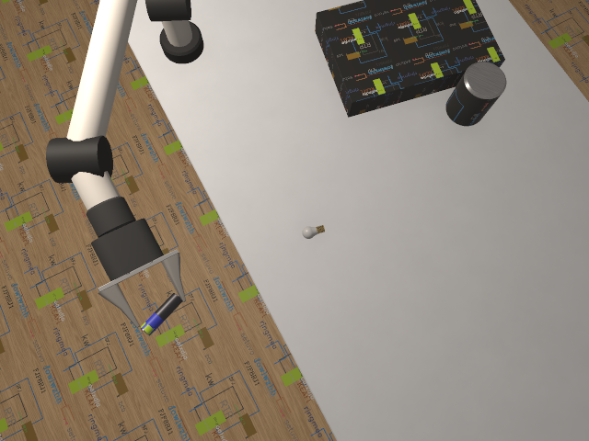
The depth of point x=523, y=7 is 215 cm.
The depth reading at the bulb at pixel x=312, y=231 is 86 cm.
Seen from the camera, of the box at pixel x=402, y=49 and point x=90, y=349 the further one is point x=90, y=349.
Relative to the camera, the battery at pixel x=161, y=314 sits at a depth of 68 cm.
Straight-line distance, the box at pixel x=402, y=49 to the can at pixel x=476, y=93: 17 cm.
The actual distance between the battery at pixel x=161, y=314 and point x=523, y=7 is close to 217 cm.
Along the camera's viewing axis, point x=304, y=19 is 101 cm out.
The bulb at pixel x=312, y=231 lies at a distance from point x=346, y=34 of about 39 cm.
